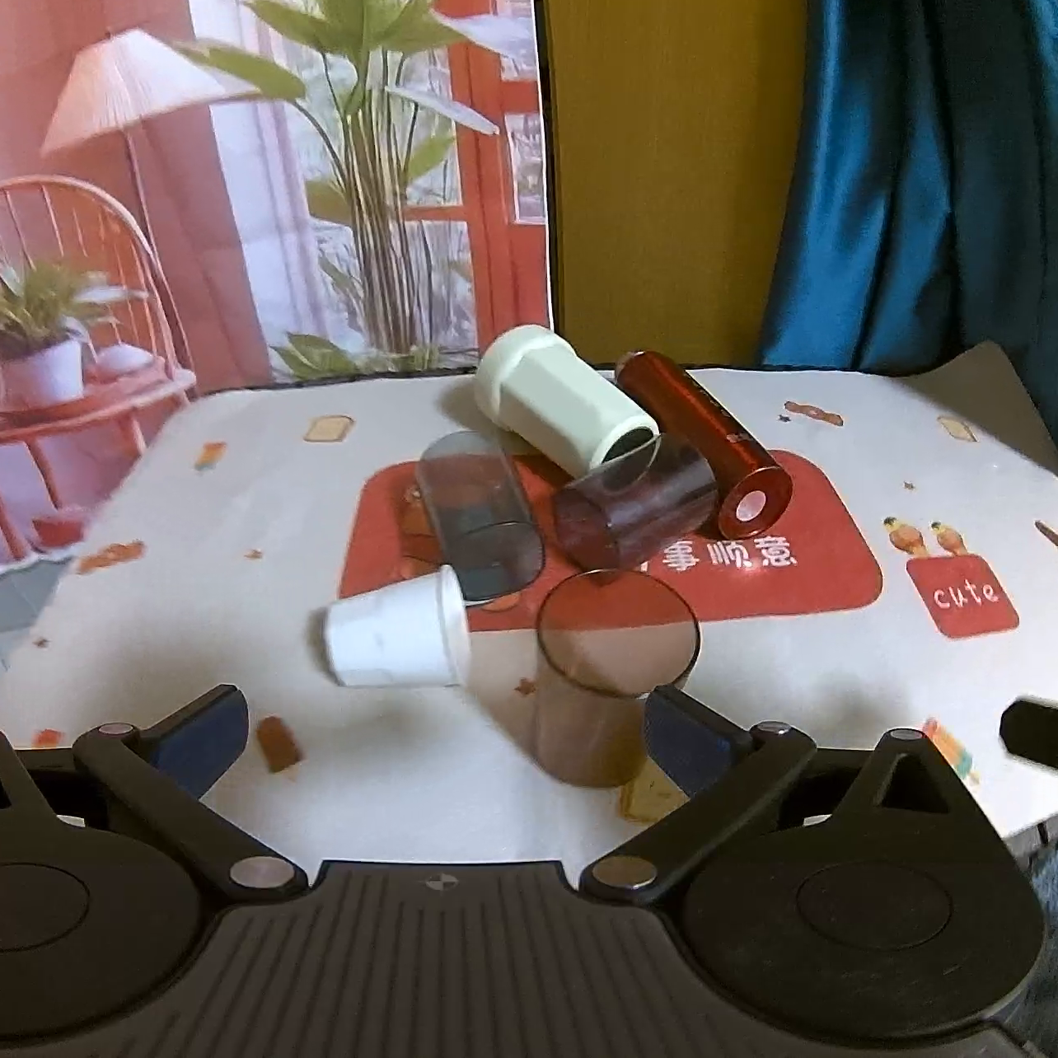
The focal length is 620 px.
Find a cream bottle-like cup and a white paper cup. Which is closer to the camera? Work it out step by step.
Cream bottle-like cup: at (561, 404), depth ≈ 40.4 cm
White paper cup: at (396, 634), depth ≈ 29.1 cm
Comparison: 29.1 < 40.4
Closer: white paper cup
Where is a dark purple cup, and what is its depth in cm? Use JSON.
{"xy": [635, 507], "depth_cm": 33.6}
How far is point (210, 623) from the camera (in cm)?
36.8
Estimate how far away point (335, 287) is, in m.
0.689
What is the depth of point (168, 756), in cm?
9.9
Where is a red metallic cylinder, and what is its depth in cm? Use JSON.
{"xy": [709, 445], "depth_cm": 37.6}
